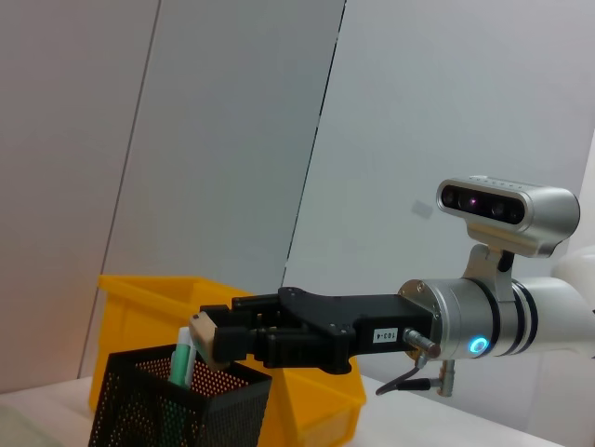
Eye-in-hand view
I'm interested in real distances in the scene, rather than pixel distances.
How far is point column 291, row 244 to point column 582, row 179? -> 45 cm
How far is point column 495, row 370 to point column 64, row 160? -> 64 cm
How far is point column 543, row 18 to point column 251, row 271? -> 57 cm
